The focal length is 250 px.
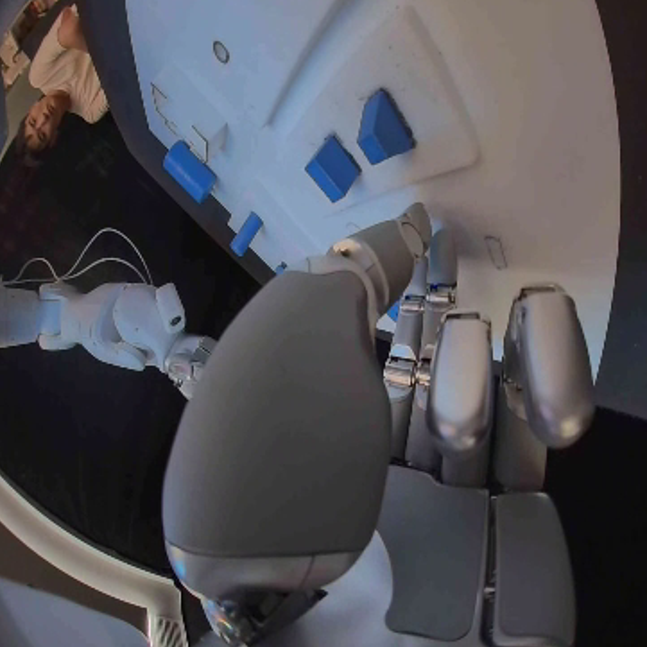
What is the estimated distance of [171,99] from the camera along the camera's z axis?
14.7cm

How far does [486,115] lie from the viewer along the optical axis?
0.059 metres

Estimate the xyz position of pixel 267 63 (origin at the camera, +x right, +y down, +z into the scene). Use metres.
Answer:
(-0.030, -0.099, 0.090)

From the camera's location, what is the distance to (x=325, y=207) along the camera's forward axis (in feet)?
0.523

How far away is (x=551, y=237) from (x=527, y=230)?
0.038ft

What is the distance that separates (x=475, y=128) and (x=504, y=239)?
51mm

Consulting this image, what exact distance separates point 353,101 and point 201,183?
8.93 inches

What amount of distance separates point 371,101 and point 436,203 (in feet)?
0.175

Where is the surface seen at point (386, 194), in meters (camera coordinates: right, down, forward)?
(0.034, -0.058, 0.124)

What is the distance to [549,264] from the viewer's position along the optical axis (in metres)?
0.084

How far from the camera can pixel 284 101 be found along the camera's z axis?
0.369ft

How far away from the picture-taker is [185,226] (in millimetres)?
618

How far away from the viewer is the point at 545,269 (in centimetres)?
8.8

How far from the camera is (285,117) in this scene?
0.122 m

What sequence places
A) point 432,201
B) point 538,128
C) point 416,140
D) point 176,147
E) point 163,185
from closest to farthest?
point 538,128 < point 416,140 < point 432,201 < point 176,147 < point 163,185

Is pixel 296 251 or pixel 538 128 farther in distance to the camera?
pixel 296 251

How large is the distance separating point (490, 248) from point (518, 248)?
16 mm

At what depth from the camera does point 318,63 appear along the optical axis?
0.269 ft

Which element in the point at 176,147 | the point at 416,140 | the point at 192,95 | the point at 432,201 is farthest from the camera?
the point at 176,147

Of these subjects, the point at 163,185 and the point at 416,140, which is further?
the point at 163,185

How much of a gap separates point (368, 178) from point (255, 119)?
0.257 ft

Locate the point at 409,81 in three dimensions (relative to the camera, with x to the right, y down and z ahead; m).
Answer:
(0.028, -0.069, 0.065)

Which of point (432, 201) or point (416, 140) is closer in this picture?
point (416, 140)
